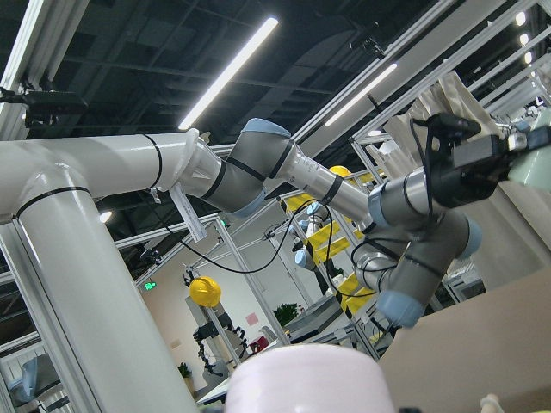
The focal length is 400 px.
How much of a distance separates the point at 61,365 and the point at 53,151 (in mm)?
385

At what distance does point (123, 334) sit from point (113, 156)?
1.110ft

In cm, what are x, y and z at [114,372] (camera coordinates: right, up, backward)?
(-24.6, -25.4, -60.5)

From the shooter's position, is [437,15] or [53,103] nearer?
[53,103]

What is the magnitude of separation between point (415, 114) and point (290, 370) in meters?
2.053

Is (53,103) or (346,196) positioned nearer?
(53,103)

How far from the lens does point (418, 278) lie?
75.4 cm

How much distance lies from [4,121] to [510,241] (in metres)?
1.958

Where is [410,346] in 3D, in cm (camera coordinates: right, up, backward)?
(46.3, -48.9, -137.7)

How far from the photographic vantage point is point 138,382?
2.000 ft

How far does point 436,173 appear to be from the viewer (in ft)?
2.146

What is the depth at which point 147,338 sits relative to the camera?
2.119 ft

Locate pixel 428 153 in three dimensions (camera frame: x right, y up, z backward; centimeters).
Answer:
(25.3, 8.6, -66.5)

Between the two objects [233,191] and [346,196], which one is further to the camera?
[346,196]

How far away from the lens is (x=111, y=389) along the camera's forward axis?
60.2 centimetres

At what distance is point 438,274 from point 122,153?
2.146 ft

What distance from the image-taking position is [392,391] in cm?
110.3

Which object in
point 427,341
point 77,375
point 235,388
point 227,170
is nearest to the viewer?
point 235,388

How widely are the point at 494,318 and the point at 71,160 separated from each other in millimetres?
1187

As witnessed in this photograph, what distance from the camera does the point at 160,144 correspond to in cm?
86.9

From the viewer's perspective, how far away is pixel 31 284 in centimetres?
74.3

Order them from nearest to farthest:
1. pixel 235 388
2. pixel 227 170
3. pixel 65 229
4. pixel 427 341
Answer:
pixel 235 388 < pixel 65 229 < pixel 227 170 < pixel 427 341

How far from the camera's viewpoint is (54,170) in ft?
2.179
